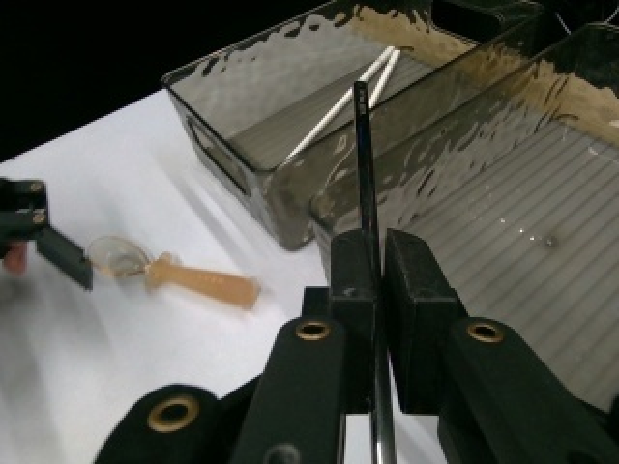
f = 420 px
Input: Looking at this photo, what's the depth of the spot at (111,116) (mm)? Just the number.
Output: 447
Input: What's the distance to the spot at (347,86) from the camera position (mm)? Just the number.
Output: 413
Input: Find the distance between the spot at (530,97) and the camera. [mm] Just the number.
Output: 296
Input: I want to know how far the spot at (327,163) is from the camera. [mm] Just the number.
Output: 258
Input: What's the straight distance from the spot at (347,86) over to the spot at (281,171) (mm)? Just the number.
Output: 212
